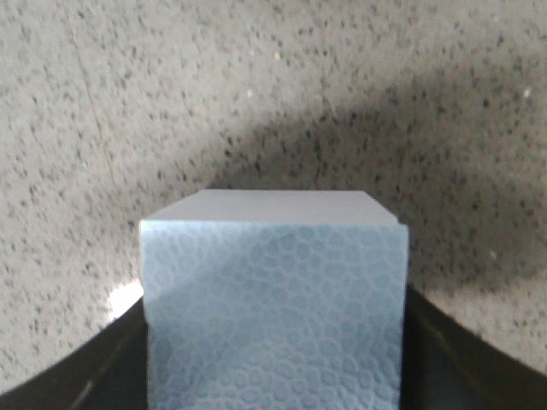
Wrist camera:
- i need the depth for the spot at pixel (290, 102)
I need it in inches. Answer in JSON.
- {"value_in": 5.8}
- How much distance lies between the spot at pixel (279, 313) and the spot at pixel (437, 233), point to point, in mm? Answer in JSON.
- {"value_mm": 84}
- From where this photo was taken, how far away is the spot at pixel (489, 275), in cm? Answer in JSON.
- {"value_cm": 15.0}
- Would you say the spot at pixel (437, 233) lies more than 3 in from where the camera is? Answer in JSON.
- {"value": true}
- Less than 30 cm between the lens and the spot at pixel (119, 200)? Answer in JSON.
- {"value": true}
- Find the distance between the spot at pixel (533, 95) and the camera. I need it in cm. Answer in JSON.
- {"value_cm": 14.2}
